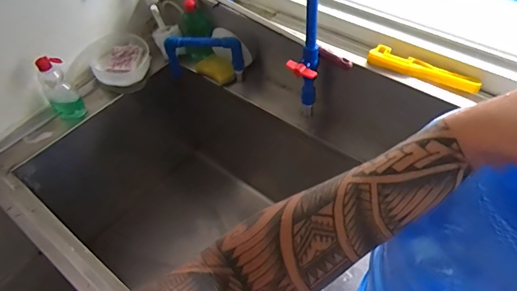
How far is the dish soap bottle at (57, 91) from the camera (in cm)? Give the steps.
Edges: (42, 56), (75, 119)
Physical size ≈ 15.8 cm
Apparent size = sqrt((75 - 42)^2 + (119 - 56)^2) = 71 px
Focal length ≈ 400 px
Distance from the camera = focal length * physical size / apparent size = 400 * 15.8 / 71 = 89.0 cm
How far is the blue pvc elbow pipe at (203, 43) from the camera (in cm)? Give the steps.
Edges: (167, 57), (243, 57)
Physical size ≈ 18.3 cm
Apparent size = 243 - 167 = 76 px
Distance from the camera = focal length * physical size / apparent size = 400 * 18.3 / 76 = 96.3 cm
